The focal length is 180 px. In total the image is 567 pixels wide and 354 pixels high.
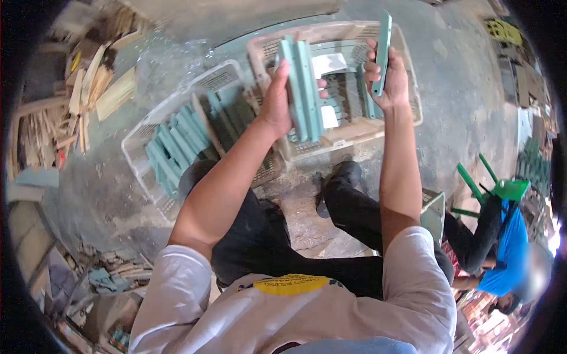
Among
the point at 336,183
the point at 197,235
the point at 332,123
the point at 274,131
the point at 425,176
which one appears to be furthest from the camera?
the point at 425,176

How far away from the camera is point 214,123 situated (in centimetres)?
50.6

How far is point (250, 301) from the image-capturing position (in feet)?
0.652

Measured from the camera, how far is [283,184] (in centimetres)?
69.6

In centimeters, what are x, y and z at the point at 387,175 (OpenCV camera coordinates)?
(19.9, -0.9, 32.1)

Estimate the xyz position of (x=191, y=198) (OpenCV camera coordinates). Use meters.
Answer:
(-0.151, 0.029, 0.264)

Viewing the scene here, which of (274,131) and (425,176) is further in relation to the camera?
(425,176)

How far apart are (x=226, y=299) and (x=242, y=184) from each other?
189 mm

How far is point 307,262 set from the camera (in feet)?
1.434

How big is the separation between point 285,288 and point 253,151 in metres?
0.225

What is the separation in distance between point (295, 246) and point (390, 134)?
26.62 inches

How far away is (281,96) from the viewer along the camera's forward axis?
27.7cm

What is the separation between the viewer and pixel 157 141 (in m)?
0.477

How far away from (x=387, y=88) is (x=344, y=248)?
817 millimetres

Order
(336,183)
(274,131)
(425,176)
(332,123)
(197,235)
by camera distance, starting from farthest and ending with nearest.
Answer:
(425,176) → (336,183) → (332,123) → (274,131) → (197,235)

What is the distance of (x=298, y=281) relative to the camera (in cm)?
25.1

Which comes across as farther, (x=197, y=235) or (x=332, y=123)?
(x=332, y=123)

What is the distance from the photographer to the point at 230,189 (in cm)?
29.2

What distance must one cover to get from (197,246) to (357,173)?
2.016 ft

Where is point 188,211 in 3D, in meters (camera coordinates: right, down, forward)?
(-0.153, 0.049, 0.254)

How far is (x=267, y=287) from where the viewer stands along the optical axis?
0.231m

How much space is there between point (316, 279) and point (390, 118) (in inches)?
12.75

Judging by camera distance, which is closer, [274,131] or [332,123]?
[274,131]
